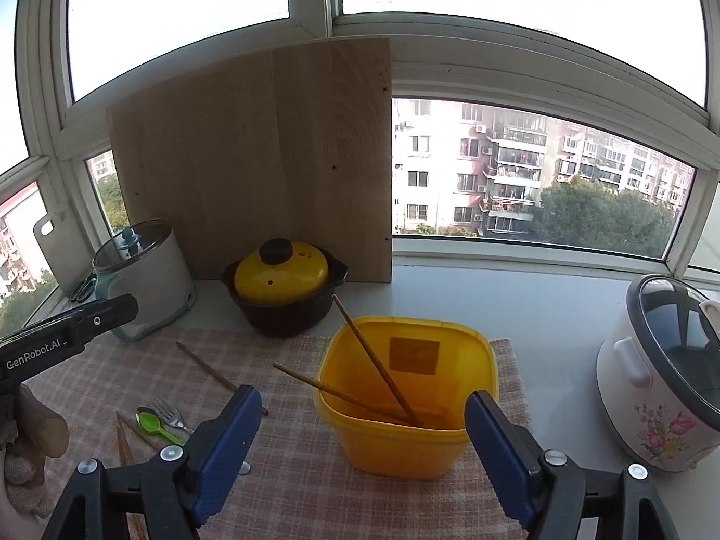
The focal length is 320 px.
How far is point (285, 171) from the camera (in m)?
0.474
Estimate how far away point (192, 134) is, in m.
0.439
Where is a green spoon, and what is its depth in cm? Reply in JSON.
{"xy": [147, 419], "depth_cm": 35.4}
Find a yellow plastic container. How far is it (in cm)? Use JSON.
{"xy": [436, 363], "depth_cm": 32.2}
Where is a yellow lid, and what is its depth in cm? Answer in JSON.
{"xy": [283, 271], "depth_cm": 44.3}
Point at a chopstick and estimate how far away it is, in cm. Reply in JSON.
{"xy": [370, 351], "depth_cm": 29.3}
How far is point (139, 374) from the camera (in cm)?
42.3
